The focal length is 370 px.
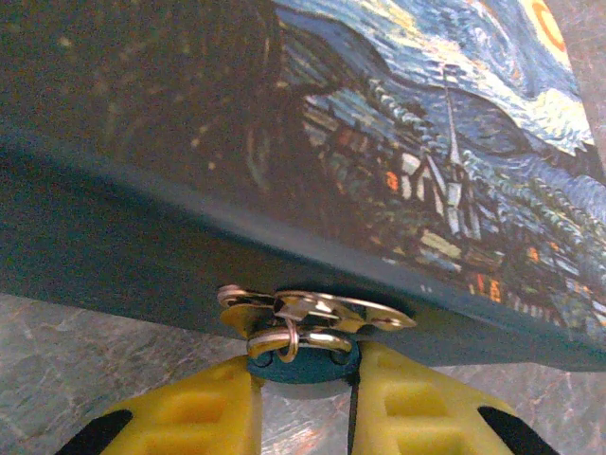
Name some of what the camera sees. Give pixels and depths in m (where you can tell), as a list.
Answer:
- padlock (302, 366): 0.077 m
- metal hasp (328, 312)
- blue painted box (427, 142)

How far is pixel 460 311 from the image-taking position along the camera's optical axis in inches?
2.52

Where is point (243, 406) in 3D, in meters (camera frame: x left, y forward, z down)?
(0.010, 0.066, 0.032)

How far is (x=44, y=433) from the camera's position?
102 millimetres

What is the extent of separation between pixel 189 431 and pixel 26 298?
2.97 inches

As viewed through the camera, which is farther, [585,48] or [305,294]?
[585,48]

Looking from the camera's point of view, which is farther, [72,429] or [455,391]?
[72,429]

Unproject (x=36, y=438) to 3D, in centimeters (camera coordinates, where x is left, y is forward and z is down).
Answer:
(7.1, 10.1, 5.7)

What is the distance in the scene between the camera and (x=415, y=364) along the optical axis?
3.10 inches

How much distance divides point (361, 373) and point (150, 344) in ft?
0.243

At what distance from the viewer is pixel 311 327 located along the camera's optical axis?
0.235 feet

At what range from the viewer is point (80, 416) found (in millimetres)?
106

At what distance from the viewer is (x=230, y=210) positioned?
0.151 ft

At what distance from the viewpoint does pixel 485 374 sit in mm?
203

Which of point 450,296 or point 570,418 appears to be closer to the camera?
point 450,296

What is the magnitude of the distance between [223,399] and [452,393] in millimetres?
42

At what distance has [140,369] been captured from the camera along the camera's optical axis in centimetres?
11.6
